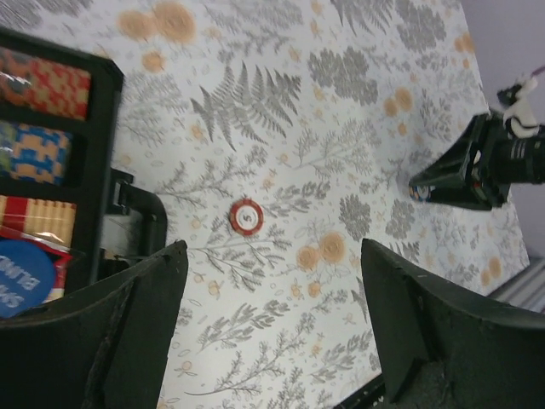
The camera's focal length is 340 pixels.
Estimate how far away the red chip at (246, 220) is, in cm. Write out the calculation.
True size ~ 3.9 cm
Endpoints: (246, 199), (246, 235)
Size in the image = 235 - 199 = 36 px
Distance = focal length * true size / size in the image = 340 * 3.9 / 36 = 36.8 cm
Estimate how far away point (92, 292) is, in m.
0.088
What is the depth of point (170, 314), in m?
0.125
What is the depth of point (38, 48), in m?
0.238
